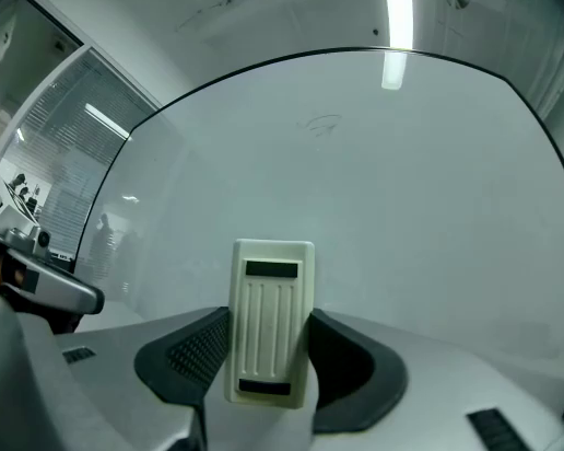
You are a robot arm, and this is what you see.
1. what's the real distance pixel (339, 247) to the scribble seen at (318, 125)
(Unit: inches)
5.6 inches
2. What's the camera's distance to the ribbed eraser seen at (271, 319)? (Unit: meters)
0.091 meters
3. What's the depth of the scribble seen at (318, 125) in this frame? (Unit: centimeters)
17.5 centimeters
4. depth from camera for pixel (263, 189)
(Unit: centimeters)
16.6 centimeters
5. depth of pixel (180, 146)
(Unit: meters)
0.257 meters
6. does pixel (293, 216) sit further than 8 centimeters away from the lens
yes
